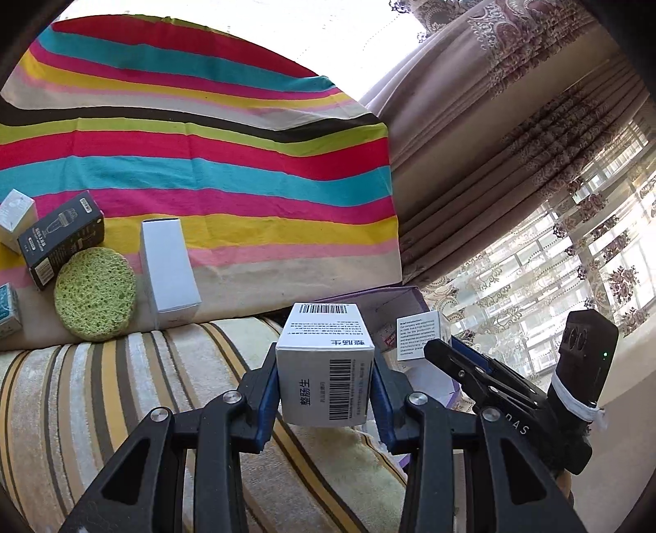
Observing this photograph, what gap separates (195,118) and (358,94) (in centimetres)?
54.1

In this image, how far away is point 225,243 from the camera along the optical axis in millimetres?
261

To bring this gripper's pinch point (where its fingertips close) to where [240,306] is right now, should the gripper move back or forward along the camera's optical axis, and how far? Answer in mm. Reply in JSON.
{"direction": "forward", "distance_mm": 108}

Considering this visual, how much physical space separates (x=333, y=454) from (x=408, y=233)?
1.08 meters

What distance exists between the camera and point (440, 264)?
1.02 meters

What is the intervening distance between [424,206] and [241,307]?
103.3cm

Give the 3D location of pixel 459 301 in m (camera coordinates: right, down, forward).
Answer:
(0.644, 0.082, 1.076)

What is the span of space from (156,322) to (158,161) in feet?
0.72

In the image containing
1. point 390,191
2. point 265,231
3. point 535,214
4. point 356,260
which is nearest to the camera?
point 265,231

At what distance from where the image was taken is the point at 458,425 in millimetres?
65

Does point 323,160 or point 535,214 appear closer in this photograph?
point 323,160

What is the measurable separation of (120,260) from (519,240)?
1252 mm

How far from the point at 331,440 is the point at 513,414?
4.39 inches

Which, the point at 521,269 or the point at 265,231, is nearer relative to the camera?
the point at 265,231

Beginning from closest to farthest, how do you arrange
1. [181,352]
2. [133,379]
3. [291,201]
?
[133,379] < [181,352] < [291,201]

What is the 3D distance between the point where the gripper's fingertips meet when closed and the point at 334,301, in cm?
20.4

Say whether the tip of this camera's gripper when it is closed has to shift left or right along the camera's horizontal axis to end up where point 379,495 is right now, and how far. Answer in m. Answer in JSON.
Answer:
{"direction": "right", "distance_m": 0.035}

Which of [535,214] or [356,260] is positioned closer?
[356,260]

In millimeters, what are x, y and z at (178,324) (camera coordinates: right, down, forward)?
(-117, 33, 179)

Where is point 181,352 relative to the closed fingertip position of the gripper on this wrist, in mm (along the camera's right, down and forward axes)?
(-93, 10, 13)

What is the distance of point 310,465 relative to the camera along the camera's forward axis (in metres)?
0.11

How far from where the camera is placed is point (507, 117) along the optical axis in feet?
1.96

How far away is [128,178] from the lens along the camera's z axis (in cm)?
20.8

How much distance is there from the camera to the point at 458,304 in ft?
3.52

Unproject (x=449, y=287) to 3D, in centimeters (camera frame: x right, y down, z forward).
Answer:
(61.2, 1.8, 112.2)

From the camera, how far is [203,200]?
267 mm

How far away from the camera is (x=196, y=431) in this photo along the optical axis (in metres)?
0.06
